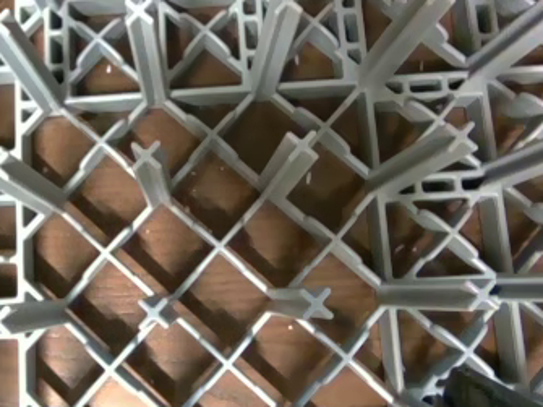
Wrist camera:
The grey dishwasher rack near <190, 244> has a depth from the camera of 0.25 m.
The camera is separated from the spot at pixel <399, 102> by 0.27 m.
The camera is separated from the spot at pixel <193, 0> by 0.26 m.
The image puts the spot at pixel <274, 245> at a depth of 0.26 m.
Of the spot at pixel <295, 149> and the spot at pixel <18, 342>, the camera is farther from the spot at pixel <18, 342>.
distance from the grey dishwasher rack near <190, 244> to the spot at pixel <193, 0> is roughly 0.12 m
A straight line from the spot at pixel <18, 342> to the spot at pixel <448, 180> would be 0.22 m long.
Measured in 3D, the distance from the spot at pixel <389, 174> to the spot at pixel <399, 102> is 0.05 m.
